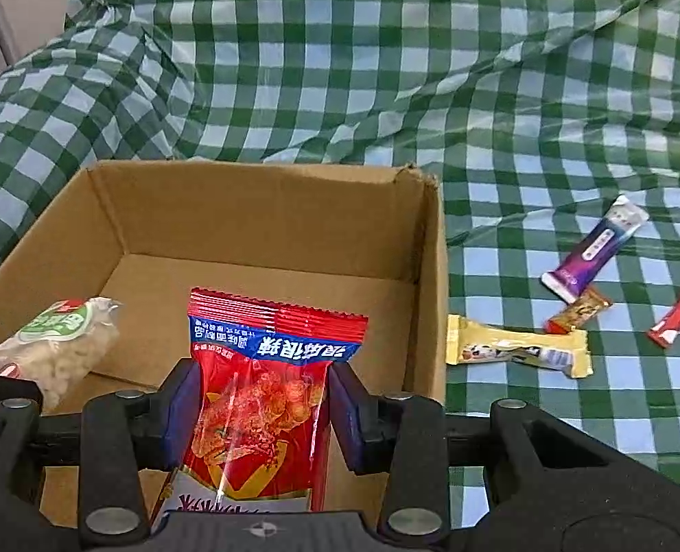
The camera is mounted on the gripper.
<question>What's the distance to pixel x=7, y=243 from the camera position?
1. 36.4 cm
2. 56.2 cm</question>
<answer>1. 36.4 cm</answer>
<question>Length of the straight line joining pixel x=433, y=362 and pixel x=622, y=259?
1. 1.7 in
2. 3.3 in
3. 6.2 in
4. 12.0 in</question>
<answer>4. 12.0 in</answer>
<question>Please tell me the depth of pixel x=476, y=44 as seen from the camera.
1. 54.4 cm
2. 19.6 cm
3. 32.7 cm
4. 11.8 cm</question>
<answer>1. 54.4 cm</answer>
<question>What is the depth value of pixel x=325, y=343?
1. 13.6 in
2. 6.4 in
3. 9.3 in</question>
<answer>2. 6.4 in</answer>
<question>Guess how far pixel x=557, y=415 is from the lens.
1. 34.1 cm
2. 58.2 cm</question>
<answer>1. 34.1 cm</answer>
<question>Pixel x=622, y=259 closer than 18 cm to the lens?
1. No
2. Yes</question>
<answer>1. No</answer>
